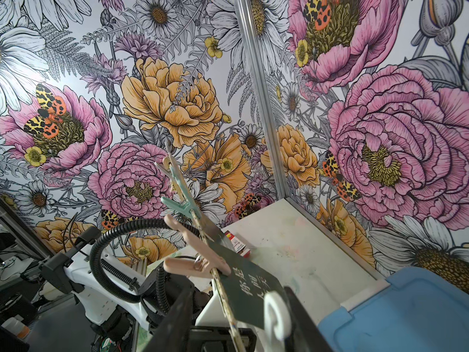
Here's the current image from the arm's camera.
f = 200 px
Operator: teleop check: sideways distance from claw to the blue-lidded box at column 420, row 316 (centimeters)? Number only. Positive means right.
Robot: 28.9
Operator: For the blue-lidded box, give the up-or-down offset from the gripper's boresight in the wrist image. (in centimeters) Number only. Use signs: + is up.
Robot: -22.1
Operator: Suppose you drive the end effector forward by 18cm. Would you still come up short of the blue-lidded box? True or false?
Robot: false
